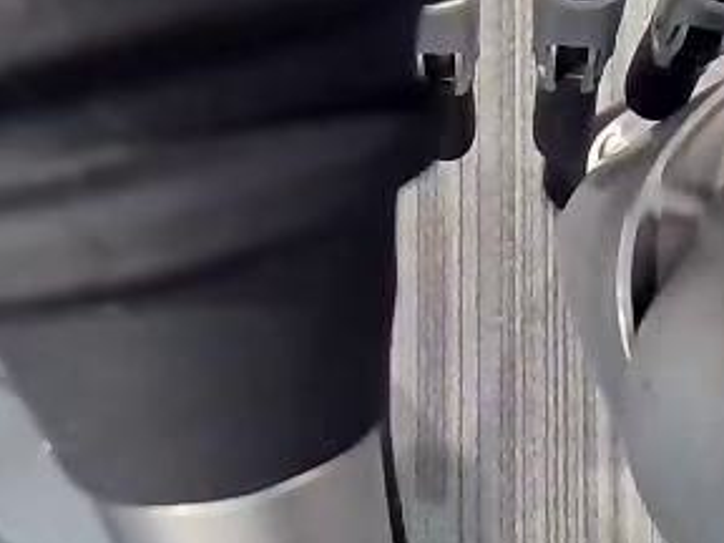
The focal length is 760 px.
Of the surface at x=388, y=526 and the surface at x=571, y=59, the one in front from the camera's view is the surface at x=388, y=526.
The distance between the lens and the surface at x=539, y=305 is 564 millimetres.
The estimated depth of the surface at x=546, y=280 from the camera is 564 millimetres.
distance from the surface at x=388, y=526 to the surface at x=438, y=408 is roughly 530 millimetres
